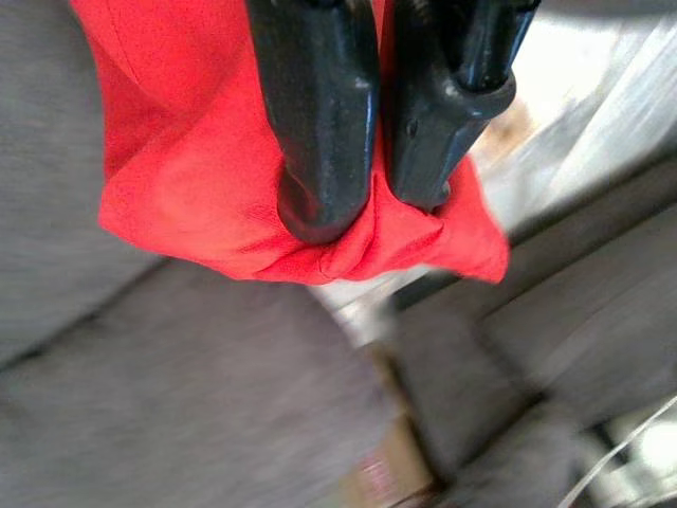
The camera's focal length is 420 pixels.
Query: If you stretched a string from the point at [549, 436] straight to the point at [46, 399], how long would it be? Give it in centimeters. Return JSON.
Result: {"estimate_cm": 81.8}
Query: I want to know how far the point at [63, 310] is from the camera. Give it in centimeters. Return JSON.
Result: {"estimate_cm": 33.6}
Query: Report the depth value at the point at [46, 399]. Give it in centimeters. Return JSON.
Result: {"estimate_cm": 32.3}
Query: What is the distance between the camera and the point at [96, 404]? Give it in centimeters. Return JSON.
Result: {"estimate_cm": 31.5}
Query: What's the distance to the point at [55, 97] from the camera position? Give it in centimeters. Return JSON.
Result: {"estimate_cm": 25.5}
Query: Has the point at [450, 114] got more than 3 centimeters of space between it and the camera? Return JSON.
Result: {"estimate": true}
